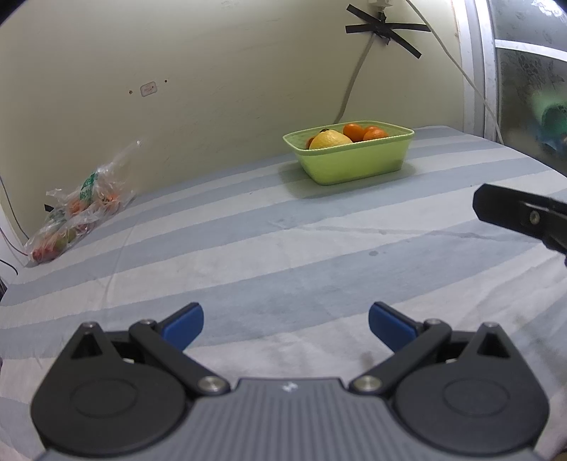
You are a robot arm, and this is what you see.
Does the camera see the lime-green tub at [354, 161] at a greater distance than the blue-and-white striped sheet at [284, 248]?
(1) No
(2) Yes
2
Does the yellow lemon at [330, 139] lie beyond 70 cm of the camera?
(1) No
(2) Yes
1
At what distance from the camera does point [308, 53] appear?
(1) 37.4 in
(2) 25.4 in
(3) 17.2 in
3
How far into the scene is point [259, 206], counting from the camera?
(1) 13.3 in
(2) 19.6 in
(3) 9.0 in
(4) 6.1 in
1
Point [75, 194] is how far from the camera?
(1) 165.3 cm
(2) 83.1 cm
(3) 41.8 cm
3
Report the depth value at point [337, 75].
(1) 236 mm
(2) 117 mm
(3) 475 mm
3
